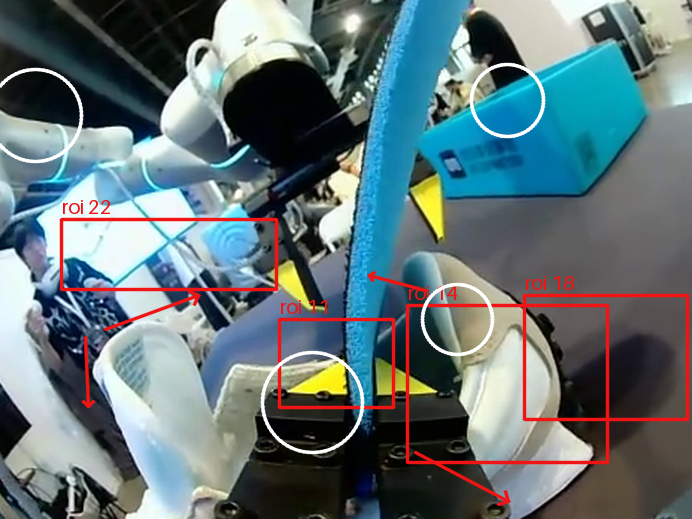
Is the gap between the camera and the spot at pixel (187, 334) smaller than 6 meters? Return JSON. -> {"estimate": true}
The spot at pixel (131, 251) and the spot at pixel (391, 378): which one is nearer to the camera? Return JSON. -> {"estimate": "spot at pixel (391, 378)"}
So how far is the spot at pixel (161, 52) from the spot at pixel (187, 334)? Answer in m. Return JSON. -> {"estimate_m": 4.87}
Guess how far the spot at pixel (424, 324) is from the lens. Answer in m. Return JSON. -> {"estimate_m": 0.12}
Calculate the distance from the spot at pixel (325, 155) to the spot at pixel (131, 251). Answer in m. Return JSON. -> {"estimate_m": 1.76}
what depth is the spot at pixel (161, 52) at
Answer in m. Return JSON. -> {"estimate_m": 4.05}
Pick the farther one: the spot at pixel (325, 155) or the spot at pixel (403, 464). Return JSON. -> {"estimate": "spot at pixel (325, 155)"}
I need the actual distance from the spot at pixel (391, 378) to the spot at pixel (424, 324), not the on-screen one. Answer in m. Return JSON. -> {"estimate_m": 0.03}
